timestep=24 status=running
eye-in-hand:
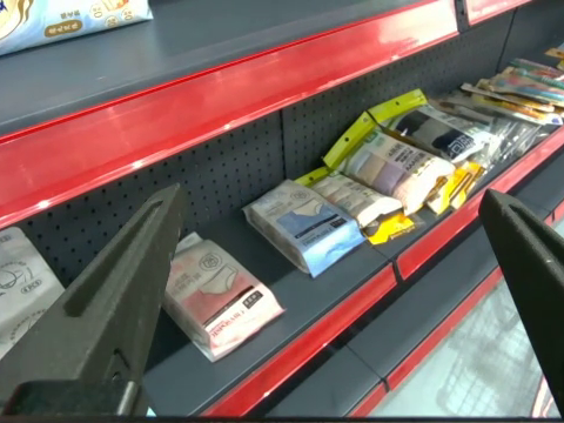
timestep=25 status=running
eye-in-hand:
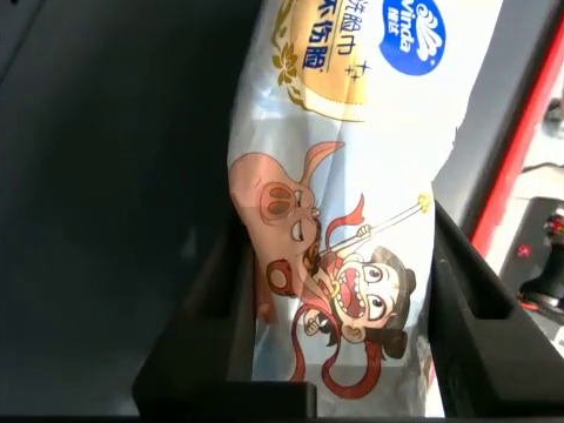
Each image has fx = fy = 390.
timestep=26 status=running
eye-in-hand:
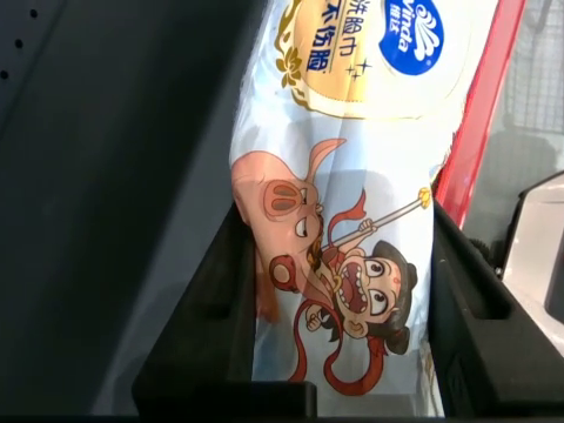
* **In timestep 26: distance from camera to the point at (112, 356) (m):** 0.24
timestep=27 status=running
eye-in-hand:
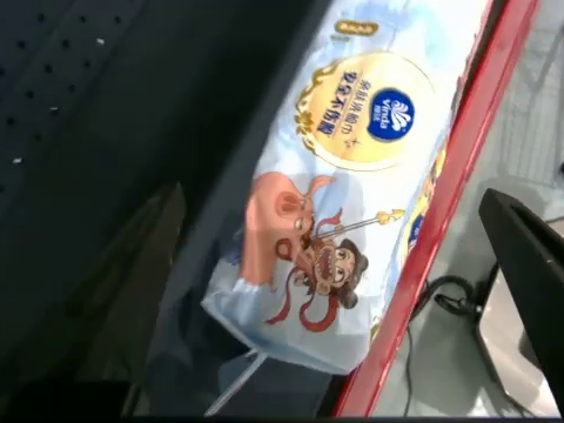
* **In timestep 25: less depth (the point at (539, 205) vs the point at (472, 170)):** point at (472, 170)
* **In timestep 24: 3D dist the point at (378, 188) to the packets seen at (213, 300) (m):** 0.39
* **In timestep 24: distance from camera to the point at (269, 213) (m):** 0.72
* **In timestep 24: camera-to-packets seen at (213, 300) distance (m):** 0.58
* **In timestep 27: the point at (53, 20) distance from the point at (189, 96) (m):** 0.11
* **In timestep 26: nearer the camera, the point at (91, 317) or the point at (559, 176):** point at (91, 317)
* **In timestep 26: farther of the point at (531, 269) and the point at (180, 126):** point at (531, 269)
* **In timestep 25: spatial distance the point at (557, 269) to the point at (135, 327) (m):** 0.92
